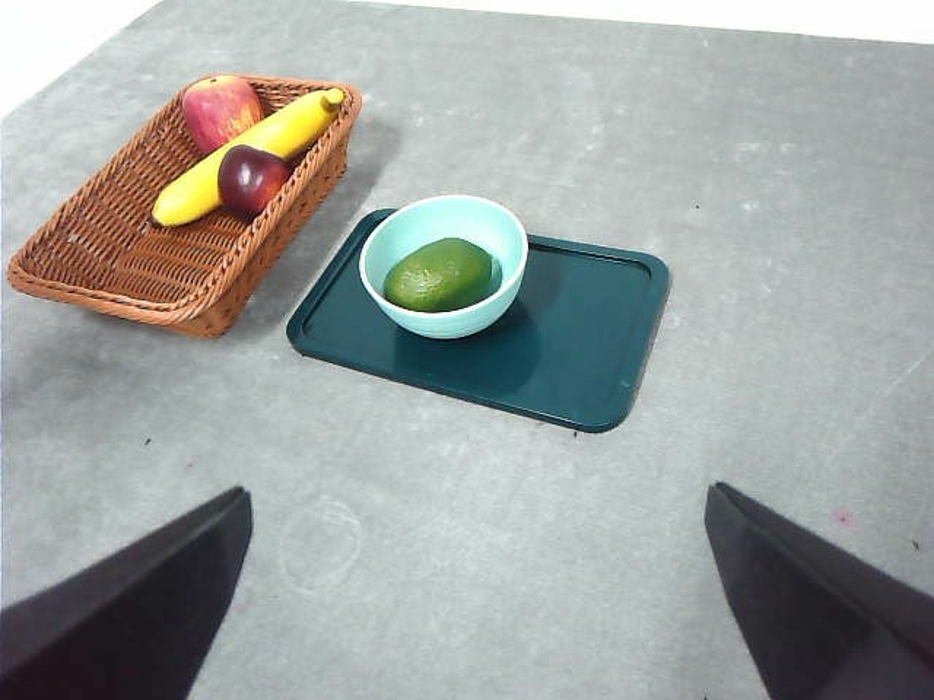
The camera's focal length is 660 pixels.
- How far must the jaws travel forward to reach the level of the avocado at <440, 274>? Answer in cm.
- 34.3 cm
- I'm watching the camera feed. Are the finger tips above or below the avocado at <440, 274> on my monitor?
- below
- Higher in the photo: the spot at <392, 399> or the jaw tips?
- the spot at <392, 399>
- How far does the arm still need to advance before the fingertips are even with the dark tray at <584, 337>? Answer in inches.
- 13.4 in
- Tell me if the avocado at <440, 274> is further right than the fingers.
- no
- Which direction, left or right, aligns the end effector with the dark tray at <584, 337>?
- right
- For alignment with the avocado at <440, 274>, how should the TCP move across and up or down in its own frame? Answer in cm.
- 2.7 cm to the left, then 4.6 cm down
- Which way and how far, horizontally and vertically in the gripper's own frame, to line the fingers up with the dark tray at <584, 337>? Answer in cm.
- 7.6 cm to the right, then 9.3 cm down
